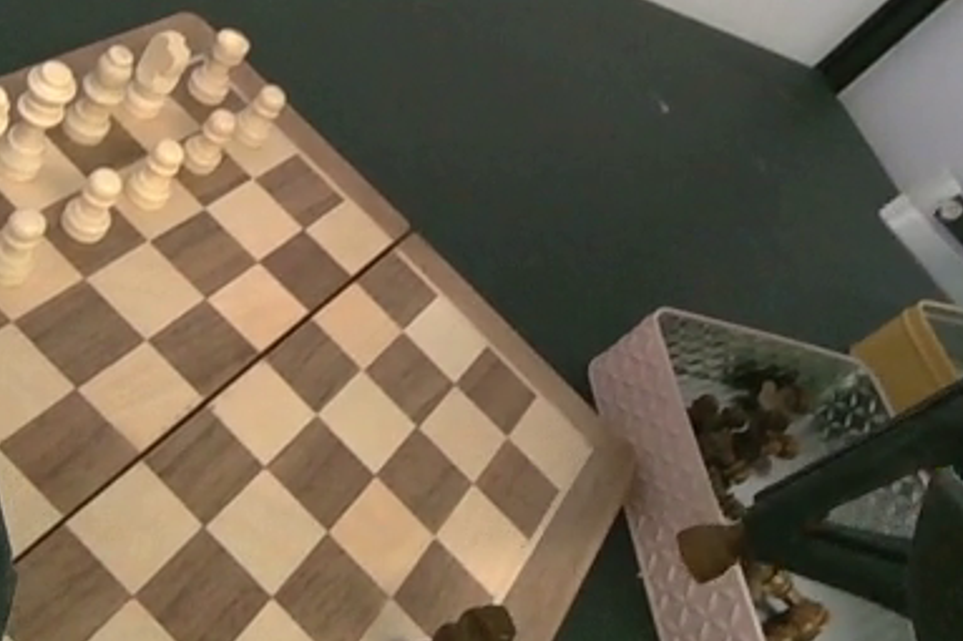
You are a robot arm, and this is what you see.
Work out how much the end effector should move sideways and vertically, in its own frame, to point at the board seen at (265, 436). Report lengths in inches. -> 2.7 inches to the left, 5.8 inches down.
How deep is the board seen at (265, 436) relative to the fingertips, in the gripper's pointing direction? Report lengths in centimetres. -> Approximately 19.1 centimetres.
